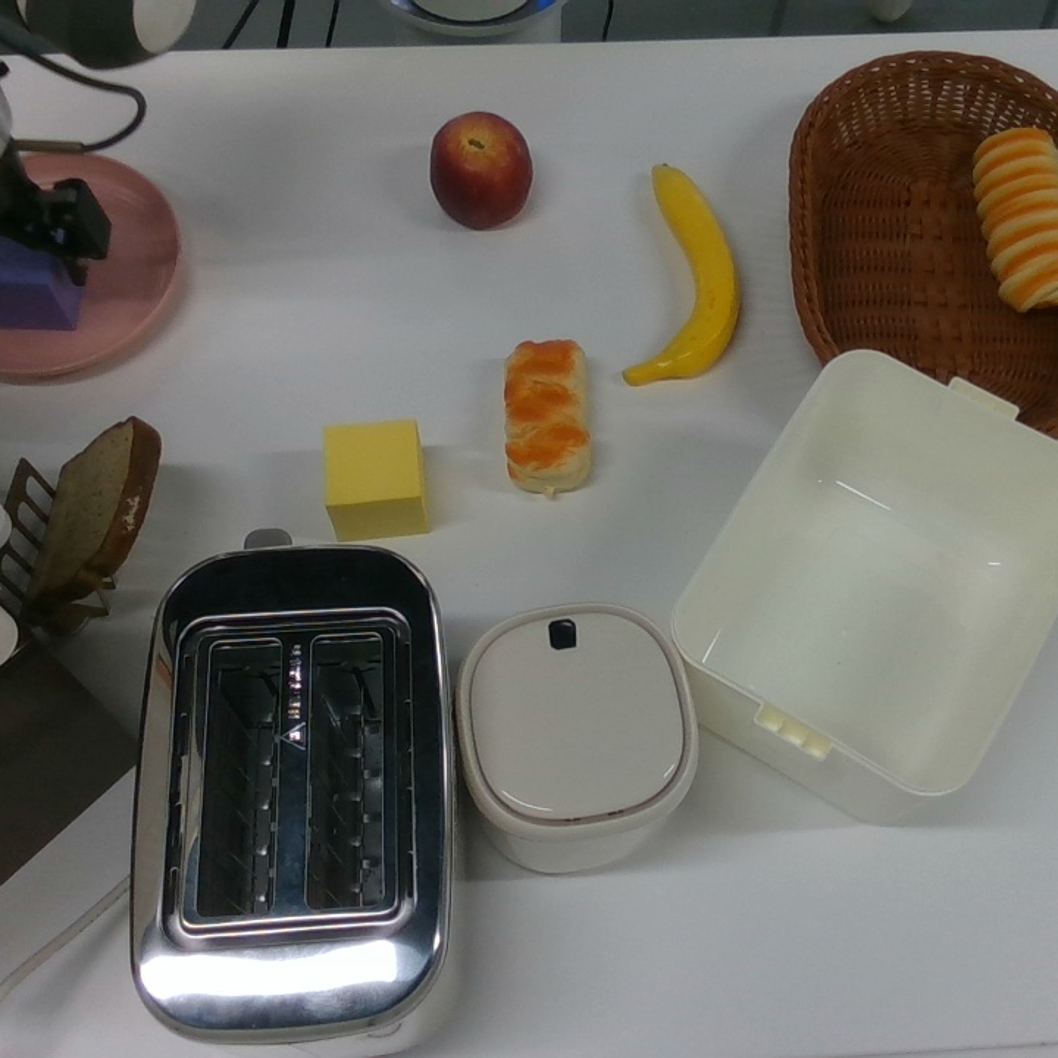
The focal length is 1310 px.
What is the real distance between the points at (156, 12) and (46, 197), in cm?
20.7
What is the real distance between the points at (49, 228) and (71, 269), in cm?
4.2
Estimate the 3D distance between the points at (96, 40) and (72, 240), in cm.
23.2
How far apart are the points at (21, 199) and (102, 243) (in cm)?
6.3
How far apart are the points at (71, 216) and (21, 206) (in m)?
0.030
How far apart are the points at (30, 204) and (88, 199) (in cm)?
3.8
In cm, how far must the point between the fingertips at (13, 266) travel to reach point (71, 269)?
5.3
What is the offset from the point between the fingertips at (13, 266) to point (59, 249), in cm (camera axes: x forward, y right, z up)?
-4.8, 5.1, 0.2
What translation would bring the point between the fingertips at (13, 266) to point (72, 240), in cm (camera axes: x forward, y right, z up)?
-4.2, 5.8, 1.0
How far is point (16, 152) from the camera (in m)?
0.814
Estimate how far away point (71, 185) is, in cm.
84.6
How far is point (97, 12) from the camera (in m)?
0.672
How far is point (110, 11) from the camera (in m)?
0.675
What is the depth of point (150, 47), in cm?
70.5
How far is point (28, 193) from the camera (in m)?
0.835
